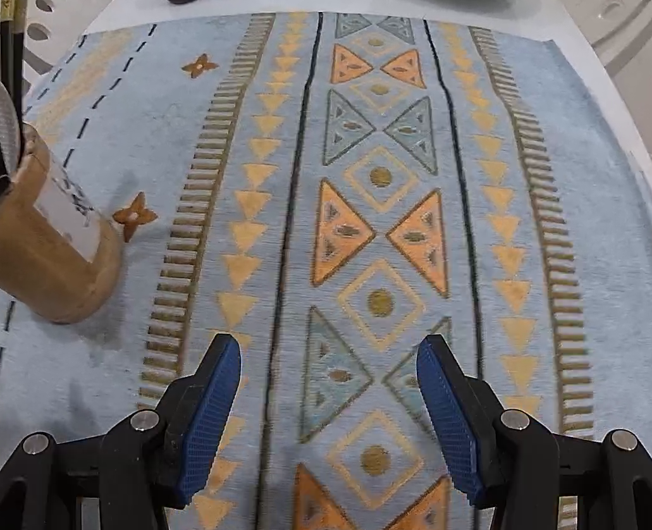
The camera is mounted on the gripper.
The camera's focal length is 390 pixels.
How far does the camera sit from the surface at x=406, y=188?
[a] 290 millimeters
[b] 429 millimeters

a

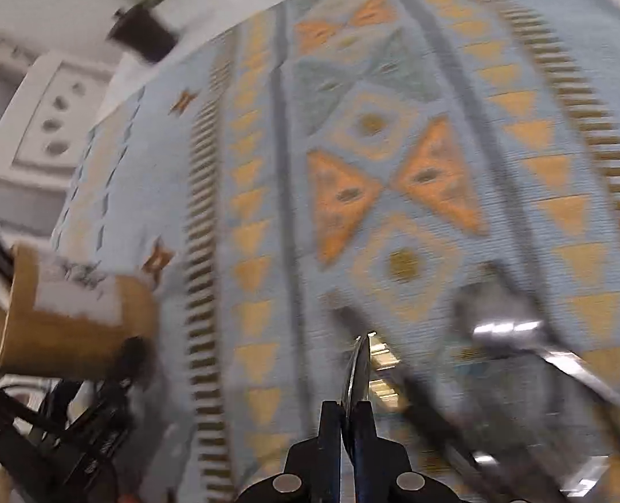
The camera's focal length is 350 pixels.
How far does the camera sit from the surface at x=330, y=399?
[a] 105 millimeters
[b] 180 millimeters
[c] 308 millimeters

b

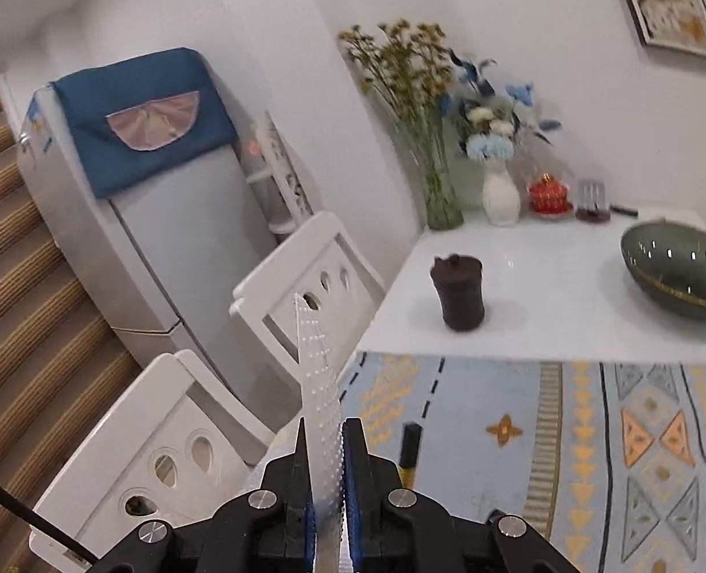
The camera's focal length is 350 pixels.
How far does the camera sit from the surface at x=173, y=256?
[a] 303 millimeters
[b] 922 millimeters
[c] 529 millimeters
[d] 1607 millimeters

b

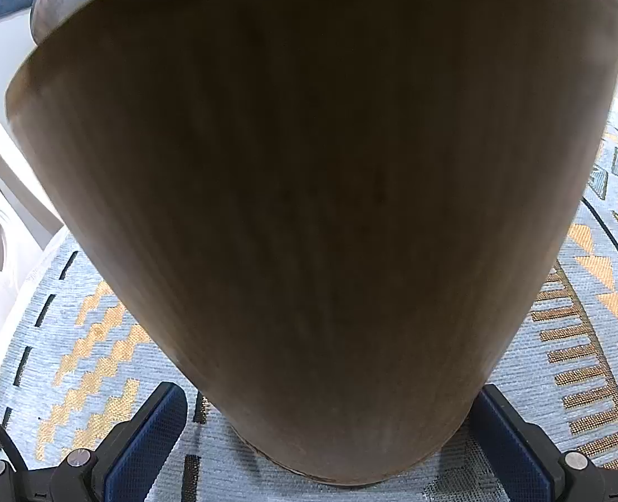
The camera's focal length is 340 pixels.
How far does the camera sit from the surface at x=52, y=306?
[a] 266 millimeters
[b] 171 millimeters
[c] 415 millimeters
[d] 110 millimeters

b

